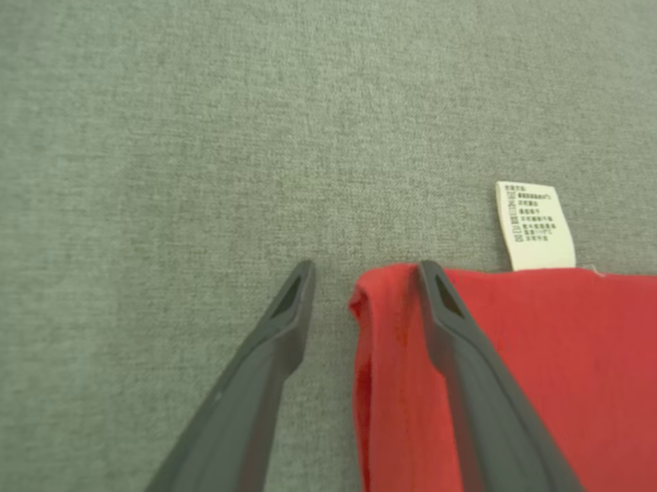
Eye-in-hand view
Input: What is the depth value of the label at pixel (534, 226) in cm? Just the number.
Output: 11
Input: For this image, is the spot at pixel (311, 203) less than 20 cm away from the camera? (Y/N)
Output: Y
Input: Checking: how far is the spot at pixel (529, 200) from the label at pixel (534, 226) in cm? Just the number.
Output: 1
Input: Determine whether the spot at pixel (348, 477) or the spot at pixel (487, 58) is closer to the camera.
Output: spot at pixel (348, 477)
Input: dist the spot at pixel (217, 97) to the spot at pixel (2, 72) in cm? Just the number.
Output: 6
